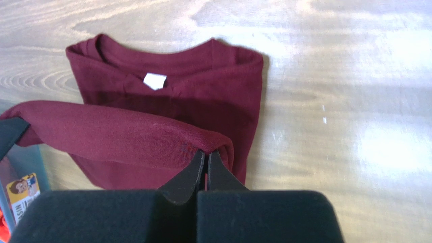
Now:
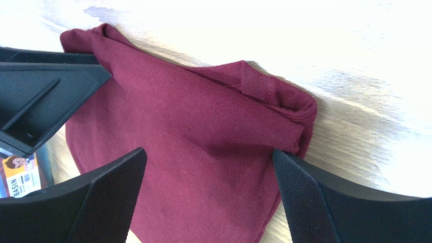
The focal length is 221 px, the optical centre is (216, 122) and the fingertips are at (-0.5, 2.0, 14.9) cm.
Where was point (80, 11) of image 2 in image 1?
[69, 30]
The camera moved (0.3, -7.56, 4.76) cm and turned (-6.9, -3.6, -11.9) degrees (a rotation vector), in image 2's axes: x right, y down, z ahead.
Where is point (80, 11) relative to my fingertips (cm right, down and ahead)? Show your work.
Match in image 1: (69, 30)
Lens distortion: small
Corrected for the turn = (69, 30) rotated by (6.9, 3.6, 11.9) degrees = (104, -27)
Shift in y = -27 - 11 = -38 px
Pixels from centre = -27 - 122 = -149 px
Depth = (focal length × move down - pixels from centre × move ahead) / shift = (221 × (-7.56) - (-149) × 4.76) / (-38) = (-1670.76 - (-709.24)) / (-38) = -961.52 / (-38) = 25.3 cm
Right of the camera ≈ -15.8 cm
Down from the camera ≈ -12.9 cm
From the fingertips = (right, down, depth) - fingertips = (-15.8, -12.9, 25.3) - (-0.5, 2.0, 14.9) = (-15.3, -14.9, 10.4) cm
Between the fingers? no
